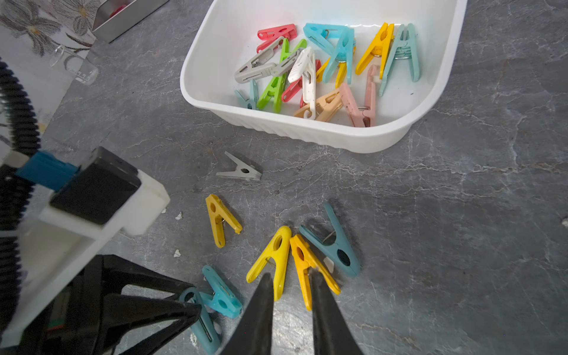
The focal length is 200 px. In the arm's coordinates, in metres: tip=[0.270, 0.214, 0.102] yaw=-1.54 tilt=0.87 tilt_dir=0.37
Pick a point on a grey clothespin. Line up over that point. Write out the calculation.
Grey clothespin: pixel (241, 172)
Where the gripper would land: (326, 270)
Offset right in the image ≈ -0.087 m
Offset up in the image ≈ 0.091 m
Image right, in the arm's axes = (cos(yaw), sin(yaw)) = (cos(-1.54), sin(-1.54)) = (0.031, -1.000)
Image up, in the arm's axes = (-sin(yaw), cos(yaw)) = (1.000, 0.031)
Move = offset right × image right + offset up × image up = -0.087 × (0.031, -1.000) + 0.091 × (1.000, 0.031) = (0.088, 0.090) m
Goal = tip + move = (0.270, 0.214) + (0.088, 0.090) = (0.358, 0.304) m
Distance to move = √(0.088² + 0.090²) = 0.126 m
Already lined up (within 0.02 m)? 0.126 ≥ 0.02, so no
